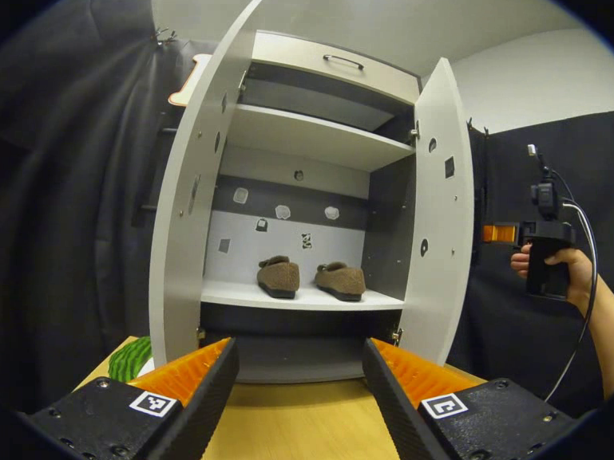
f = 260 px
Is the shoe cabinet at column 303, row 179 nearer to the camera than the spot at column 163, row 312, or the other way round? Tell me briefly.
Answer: Should be the spot at column 163, row 312.
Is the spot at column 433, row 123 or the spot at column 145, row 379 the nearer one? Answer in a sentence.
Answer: It's the spot at column 145, row 379.
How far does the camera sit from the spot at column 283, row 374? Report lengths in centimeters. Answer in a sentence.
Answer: The spot at column 283, row 374 sits about 48.2cm away.
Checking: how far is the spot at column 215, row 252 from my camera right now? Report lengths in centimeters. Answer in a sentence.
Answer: I'd say 70.8cm.
